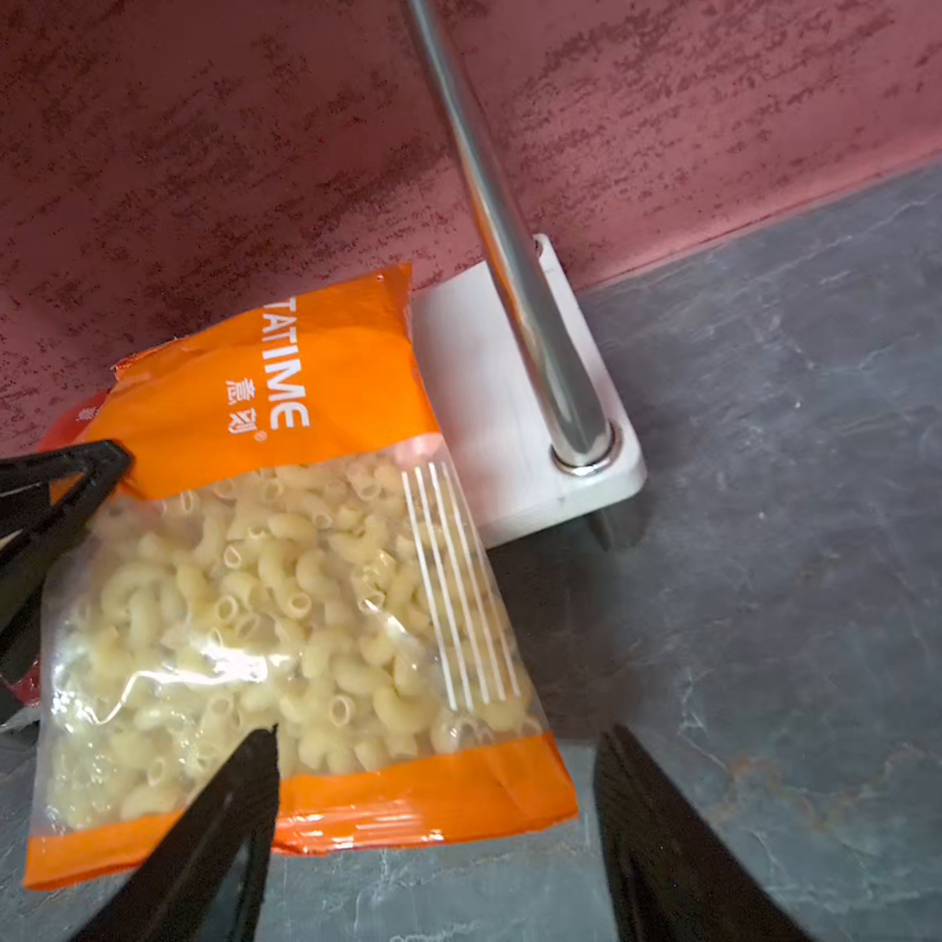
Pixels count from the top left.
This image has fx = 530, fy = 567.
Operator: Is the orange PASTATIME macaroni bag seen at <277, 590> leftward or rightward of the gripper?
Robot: Left
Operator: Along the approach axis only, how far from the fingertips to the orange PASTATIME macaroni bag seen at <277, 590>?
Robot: About 3.1 inches
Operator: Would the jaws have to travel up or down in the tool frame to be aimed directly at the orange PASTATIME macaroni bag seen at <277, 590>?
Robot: Down
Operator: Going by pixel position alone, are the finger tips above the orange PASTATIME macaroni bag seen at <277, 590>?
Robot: No
